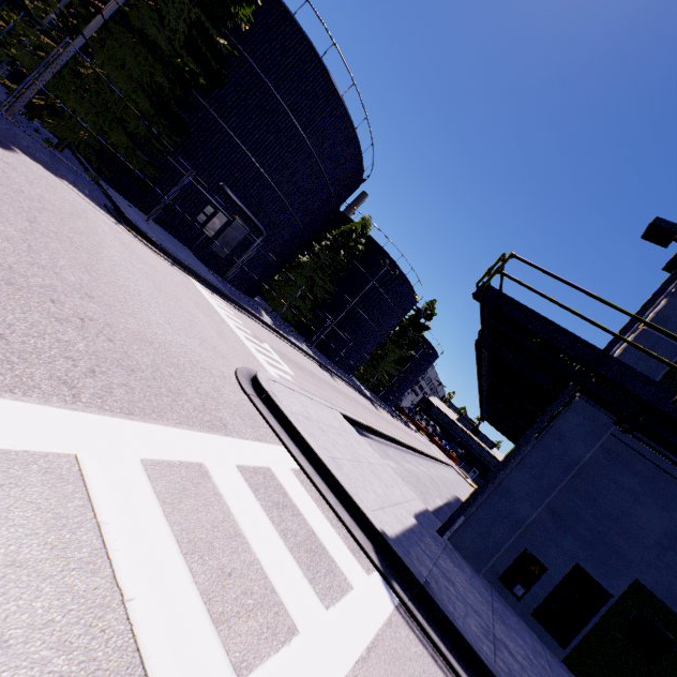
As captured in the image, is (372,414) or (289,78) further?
(372,414)

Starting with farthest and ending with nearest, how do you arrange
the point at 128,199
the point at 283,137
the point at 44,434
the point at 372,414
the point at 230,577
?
the point at 372,414
the point at 283,137
the point at 128,199
the point at 230,577
the point at 44,434

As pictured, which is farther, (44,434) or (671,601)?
(671,601)

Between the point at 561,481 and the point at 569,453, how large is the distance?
2.27 feet

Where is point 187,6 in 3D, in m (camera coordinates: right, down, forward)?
(-5.78, -12.70, 13.07)

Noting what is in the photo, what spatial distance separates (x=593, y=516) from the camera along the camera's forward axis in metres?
7.98

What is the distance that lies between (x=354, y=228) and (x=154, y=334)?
80.3 feet

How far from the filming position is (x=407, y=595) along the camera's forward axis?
16.0ft

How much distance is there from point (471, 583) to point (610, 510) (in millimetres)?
3736

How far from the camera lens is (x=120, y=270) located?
288 inches

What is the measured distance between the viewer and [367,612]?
392 centimetres

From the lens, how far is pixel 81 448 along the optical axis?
2741 millimetres

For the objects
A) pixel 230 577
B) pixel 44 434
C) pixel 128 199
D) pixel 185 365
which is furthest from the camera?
pixel 128 199

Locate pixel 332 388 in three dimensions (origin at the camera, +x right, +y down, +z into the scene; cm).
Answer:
(-35, 280, 1926)

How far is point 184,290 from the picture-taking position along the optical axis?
10.6 metres

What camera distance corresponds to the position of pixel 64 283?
486 cm

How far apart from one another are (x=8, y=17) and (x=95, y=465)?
116 ft

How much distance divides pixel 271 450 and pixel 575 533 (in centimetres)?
752

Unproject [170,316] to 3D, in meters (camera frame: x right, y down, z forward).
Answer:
(-3.62, -0.47, 7.36)

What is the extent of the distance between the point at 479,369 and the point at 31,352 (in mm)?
12643

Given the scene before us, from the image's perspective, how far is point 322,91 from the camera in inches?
733

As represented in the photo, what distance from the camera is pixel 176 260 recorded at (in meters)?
13.1

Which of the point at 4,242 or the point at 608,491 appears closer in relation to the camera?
the point at 4,242
